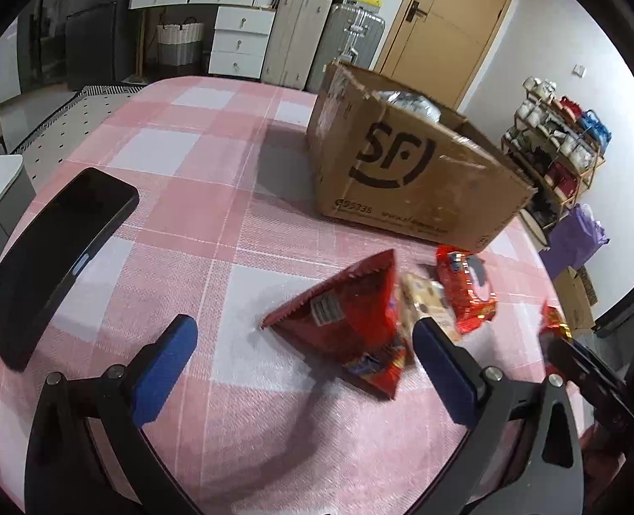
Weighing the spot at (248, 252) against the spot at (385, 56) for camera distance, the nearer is the spot at (248, 252).
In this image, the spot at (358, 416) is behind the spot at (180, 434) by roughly four centimetres.
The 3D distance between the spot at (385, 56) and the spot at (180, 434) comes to two hundred eighty-four centimetres.
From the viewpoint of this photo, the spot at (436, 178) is twenty-one centimetres away.
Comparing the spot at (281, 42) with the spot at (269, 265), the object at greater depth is the spot at (281, 42).
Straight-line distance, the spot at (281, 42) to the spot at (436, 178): one hundred eighty-nine centimetres.
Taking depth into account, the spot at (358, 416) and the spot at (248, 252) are sixteen centimetres apart.
